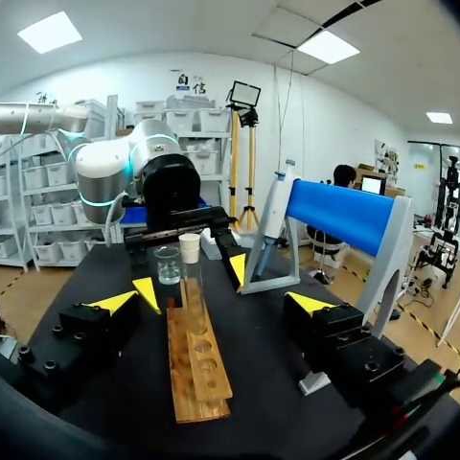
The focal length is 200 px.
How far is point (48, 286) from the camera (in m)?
1.50
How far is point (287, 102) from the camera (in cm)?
233.7
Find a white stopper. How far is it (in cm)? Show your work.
Pixel: (188, 240)
Endpoints: (189, 234), (189, 263)
Apparent size = 263 - 234 = 29 px
Physical size ≈ 2.9 cm
Distance from the camera = focal length * physical size / apparent size = 200 * 2.9 / 29 = 20.0 cm
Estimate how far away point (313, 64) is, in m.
1.90
